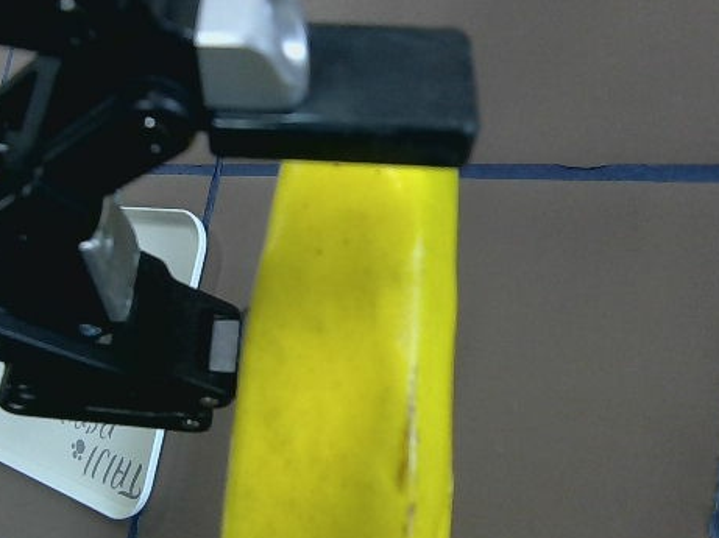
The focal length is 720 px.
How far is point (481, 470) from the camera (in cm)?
43.0
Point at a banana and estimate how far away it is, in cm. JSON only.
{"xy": [337, 491], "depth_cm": 13.3}
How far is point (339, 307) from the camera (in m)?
0.140
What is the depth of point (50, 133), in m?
0.134
